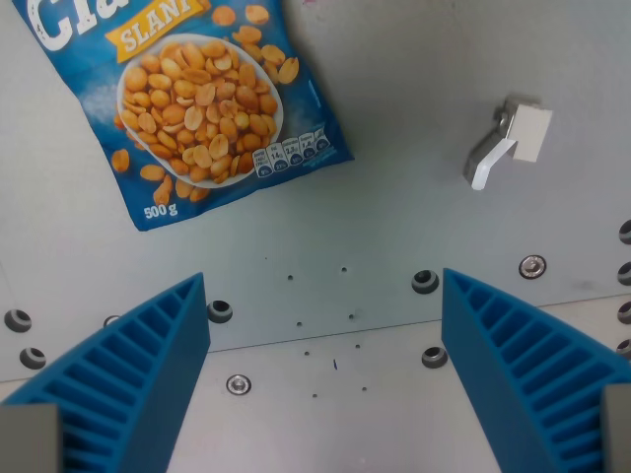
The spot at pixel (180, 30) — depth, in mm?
333
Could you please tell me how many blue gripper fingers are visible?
Two blue fingers.
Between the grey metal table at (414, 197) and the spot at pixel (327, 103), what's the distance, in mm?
99
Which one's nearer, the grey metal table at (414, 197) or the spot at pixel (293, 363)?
grey metal table at (414, 197)
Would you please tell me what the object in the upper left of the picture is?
It is a blue bag of peanuts.
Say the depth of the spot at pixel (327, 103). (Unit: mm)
374
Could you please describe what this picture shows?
A gripper's blue fingers reach in over a grey-white surface with holes in it, on which lie a blue packet of snacks and a small white and metallic object.
